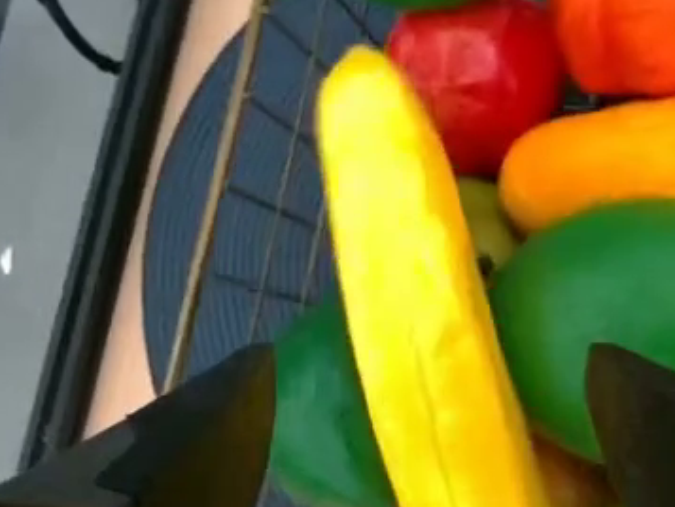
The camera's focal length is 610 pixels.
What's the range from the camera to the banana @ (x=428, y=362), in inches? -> 5.5 inches.
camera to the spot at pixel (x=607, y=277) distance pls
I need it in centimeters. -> 13.1 centimeters.
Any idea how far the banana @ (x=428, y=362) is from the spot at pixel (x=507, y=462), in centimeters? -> 2.9 centimeters.
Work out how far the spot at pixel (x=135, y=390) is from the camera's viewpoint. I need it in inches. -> 12.7 inches.
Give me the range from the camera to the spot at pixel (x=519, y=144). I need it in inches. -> 8.2 inches.
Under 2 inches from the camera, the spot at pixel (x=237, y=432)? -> No.
